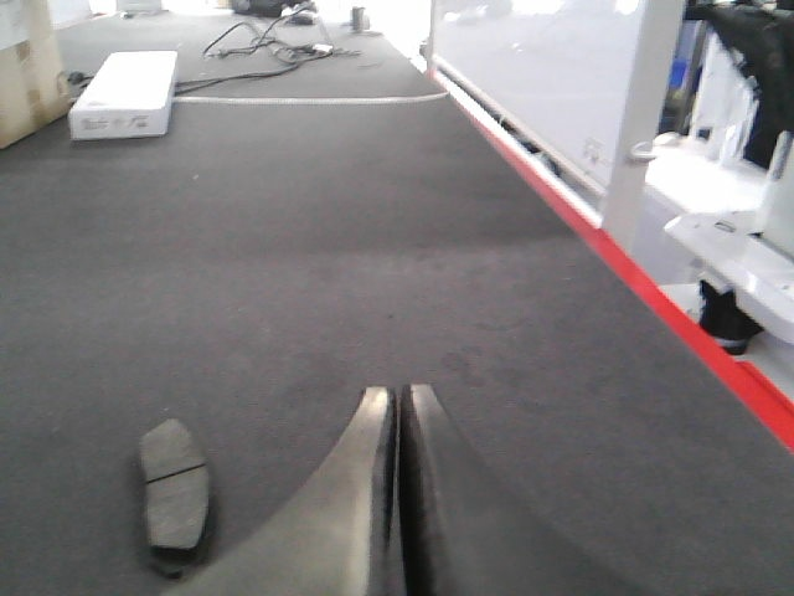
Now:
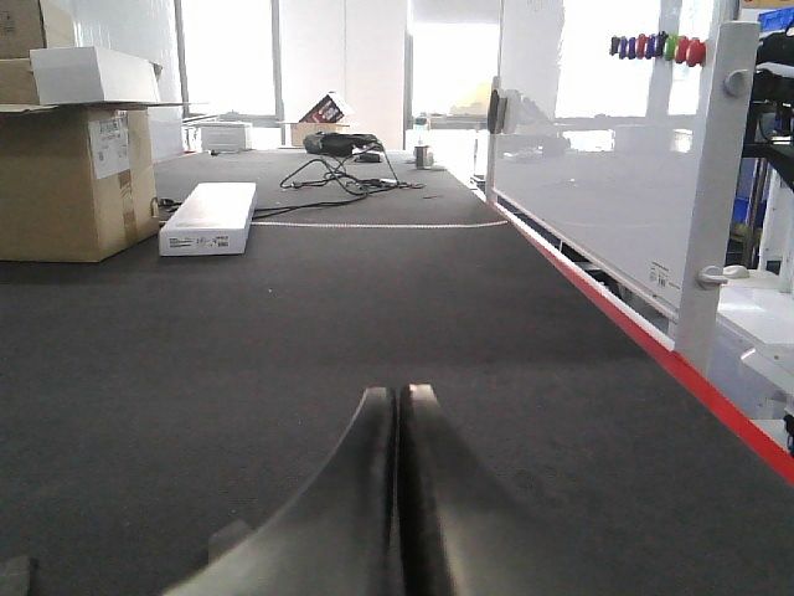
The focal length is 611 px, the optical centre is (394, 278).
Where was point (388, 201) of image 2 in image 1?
[322, 72]
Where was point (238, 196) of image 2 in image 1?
[157, 68]
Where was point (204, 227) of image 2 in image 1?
[120, 106]
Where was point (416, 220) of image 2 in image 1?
[351, 93]
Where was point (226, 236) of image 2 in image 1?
[145, 115]
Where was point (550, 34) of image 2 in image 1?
out of view
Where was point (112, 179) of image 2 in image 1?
[8, 52]
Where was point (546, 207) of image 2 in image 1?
[486, 78]
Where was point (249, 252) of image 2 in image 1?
[172, 133]
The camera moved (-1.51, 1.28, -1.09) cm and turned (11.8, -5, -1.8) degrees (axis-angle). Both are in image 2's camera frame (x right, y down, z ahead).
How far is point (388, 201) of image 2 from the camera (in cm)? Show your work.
In image 1: (322, 72)
Lens distortion: small
Without the rotation = (322, 72) rotated by (-11.8, 5, 1.8) degrees = (382, 204)
Disparity in x = 382 - 388 = -6 px, too small to triangulate
Depth by eye: about 166.1 cm
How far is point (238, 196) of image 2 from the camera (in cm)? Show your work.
In image 1: (157, 68)
Lens distortion: small
Without the rotation = (157, 68) rotated by (-11.8, 5, 1.8) degrees = (230, 199)
Disparity in x = 230 - 238 = -8 px, too small to triangulate
Depth by eye: about 135.8 cm
